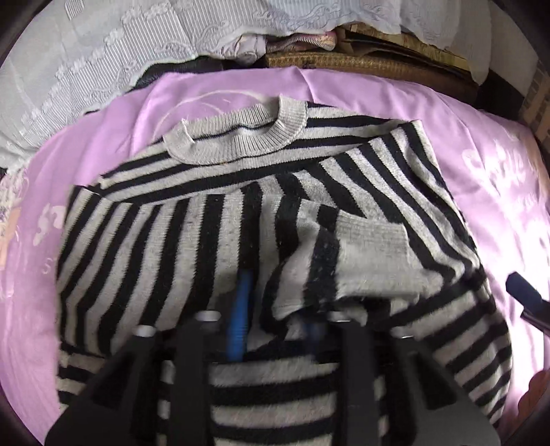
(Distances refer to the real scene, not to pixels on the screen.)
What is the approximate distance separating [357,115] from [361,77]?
4.67 inches

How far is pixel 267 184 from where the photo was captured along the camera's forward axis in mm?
173

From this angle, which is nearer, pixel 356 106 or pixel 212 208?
pixel 212 208

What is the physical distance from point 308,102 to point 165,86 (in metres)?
0.255

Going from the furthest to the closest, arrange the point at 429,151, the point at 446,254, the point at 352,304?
1. the point at 429,151
2. the point at 446,254
3. the point at 352,304

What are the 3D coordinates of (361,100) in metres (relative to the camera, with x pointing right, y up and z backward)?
(0.108, 0.158, -0.214)

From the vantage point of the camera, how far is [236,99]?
8.99 inches

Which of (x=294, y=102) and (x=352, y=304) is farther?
(x=294, y=102)

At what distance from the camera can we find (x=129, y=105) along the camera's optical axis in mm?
264

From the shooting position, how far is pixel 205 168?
192 mm

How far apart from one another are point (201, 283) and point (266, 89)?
23.8cm

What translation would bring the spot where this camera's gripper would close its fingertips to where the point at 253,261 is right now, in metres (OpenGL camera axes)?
(-0.013, 0.012, -0.005)

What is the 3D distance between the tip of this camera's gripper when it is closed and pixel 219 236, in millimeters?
52

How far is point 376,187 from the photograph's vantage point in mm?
168

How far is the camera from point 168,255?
145 mm

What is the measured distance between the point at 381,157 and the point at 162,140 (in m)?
0.243

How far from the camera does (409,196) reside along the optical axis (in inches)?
6.41

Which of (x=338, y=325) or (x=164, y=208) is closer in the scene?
(x=338, y=325)

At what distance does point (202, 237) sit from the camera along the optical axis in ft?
0.489

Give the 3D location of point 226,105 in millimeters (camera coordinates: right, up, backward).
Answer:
(-61, 150, -226)

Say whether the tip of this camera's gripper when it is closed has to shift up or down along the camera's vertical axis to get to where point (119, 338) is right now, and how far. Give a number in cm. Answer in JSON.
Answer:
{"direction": "down", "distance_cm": 4.8}

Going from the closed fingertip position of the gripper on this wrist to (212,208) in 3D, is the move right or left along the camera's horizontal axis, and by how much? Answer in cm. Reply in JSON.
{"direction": "left", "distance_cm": 4.9}

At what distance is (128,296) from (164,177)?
0.121 metres

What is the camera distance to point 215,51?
12.28 inches

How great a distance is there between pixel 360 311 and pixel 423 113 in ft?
0.897

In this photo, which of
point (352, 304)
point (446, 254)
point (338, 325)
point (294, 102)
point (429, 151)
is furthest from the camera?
point (294, 102)

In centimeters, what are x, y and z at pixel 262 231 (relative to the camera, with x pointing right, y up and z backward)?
(-0.9, -0.3, -14.3)
